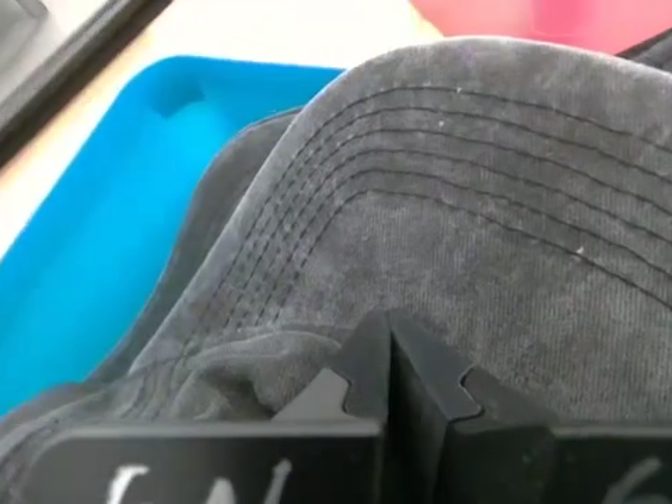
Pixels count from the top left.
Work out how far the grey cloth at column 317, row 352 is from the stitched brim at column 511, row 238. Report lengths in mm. 49 mm.
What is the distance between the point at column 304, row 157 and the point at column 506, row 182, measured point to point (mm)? 47 mm.
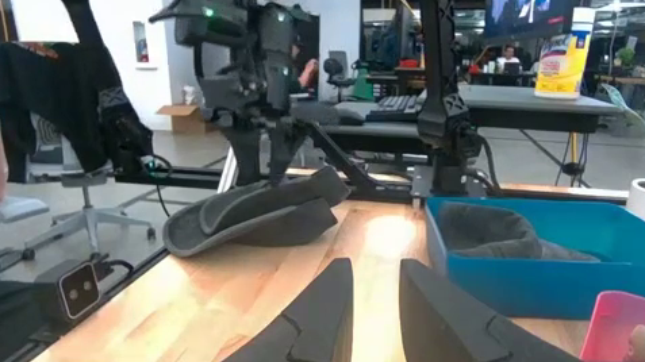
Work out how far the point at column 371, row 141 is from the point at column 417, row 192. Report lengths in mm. 364 mm.
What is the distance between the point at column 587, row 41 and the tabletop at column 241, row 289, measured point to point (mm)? 1016 mm.
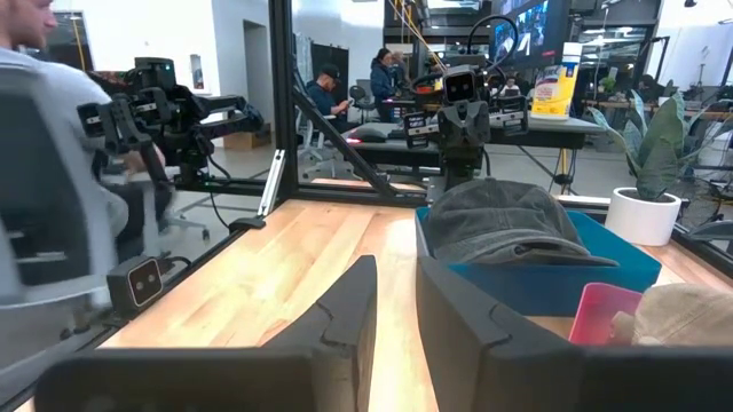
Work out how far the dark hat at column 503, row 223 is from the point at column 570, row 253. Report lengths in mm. 74 mm.
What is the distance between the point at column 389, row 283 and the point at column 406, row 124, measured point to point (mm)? 255 mm.
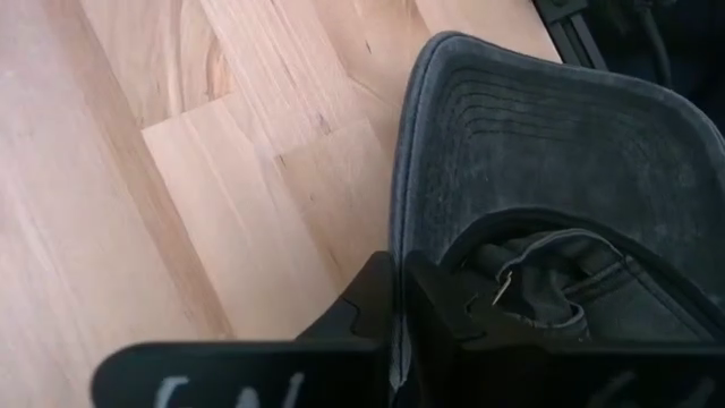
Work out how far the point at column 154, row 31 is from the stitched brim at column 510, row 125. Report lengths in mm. 174 mm.
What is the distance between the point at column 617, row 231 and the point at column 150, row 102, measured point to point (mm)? 232 mm.
